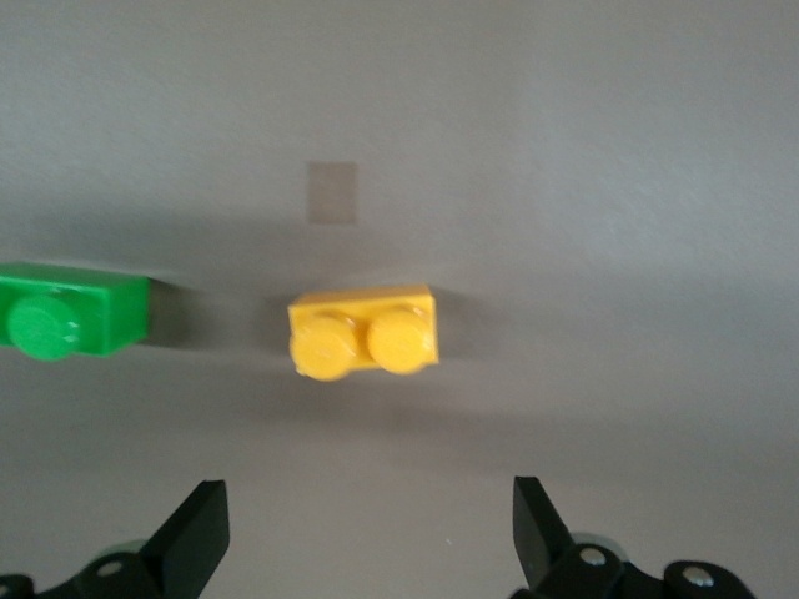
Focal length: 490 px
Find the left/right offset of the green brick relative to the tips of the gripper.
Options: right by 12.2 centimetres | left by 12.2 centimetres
left by 12.2 centimetres
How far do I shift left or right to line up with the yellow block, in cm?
left by 0.6 centimetres
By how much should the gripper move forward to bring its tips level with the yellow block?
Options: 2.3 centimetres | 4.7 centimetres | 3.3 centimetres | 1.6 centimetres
4.7 centimetres
